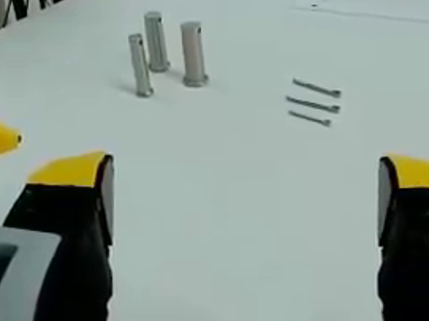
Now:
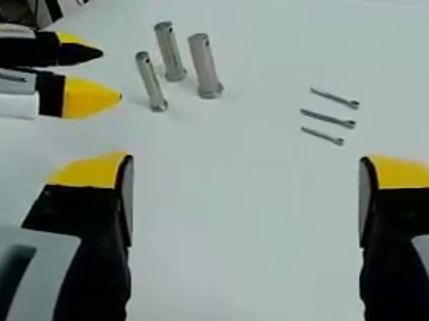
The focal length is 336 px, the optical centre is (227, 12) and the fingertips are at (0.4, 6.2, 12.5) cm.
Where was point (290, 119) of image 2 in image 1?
[277, 104]
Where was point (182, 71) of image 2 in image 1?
[166, 64]
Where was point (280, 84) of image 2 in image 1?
[264, 77]
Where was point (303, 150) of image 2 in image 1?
[292, 133]
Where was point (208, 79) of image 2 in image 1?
[195, 68]
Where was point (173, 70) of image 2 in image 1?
[157, 61]
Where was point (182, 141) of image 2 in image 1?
[168, 126]
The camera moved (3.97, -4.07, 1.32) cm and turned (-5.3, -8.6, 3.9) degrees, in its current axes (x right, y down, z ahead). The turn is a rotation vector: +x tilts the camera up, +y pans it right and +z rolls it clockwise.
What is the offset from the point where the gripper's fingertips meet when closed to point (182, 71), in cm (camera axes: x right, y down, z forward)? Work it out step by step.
Match in image 1: (166, 64)
Lens distortion: small
Corrected for the turn = (166, 64) rotated by (5.3, 8.6, -3.9) degrees = (220, 34)
Disparity in x = 220 - 182 = 38 px
Pixels from centre = 220 - 227 = -7 px
Depth = (focal length · move right - pixels from centre · move ahead) / disparity = (336 · 3.97 - (-7) · 1.32) / 38 = (1333.92 - (-9.24)) / 38 = 1343.16 / 38 = 35.3 cm
Right of the camera ≈ -4.8 cm
Down from the camera ≈ 6.4 cm
From the fingertips = (right, down, depth) - fingertips = (-4.8, 6.4, 35.3) - (0.4, 6.2, 12.5) = (-5.2, 0.2, 22.8) cm
If I closed now, would that point be between the fingertips? no
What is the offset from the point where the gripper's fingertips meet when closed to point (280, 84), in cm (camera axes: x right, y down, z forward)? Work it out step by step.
Match in image 1: (264, 77)
Lens distortion: small
Corrected for the turn = (264, 77) rotated by (5.3, 8.6, -3.9) degrees = (319, 42)
Disparity in y = 42 - 84 = -42 px
Pixels from centre = 42 - 12 = 30 px
Depth = (focal length · move down - pixels from centre · move ahead) / disparity = (336 · (-4.07) - 30 · 1.32) / (-42) = (-1367.52 - 39.6) / (-42) = -1407.12 / (-42) = 33.5 cm
Right of the camera ≈ 5.5 cm
Down from the camera ≈ 7.4 cm
From the fingertips = (right, down, depth) - fingertips = (5.5, 7.4, 33.5) - (0.4, 6.2, 12.5) = (5.1, 1.2, 21.0) cm
If I closed now, would that point be between the fingertips? no
